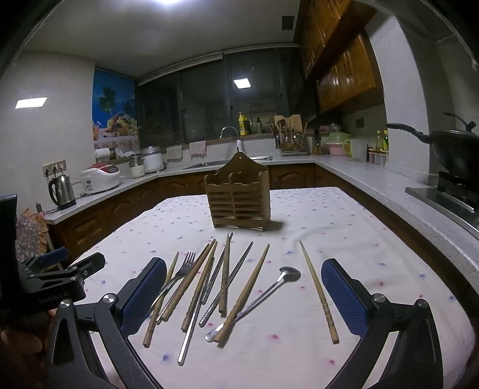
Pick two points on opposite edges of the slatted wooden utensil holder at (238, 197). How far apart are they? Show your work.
Real size ≈ 18.6 cm
Edges: (230, 158), (248, 229)
Apparent size = √((248 − 230)² + (229 − 158)²) = 73 px
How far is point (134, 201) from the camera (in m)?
1.30
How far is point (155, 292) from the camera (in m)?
0.09
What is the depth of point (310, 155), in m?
1.65
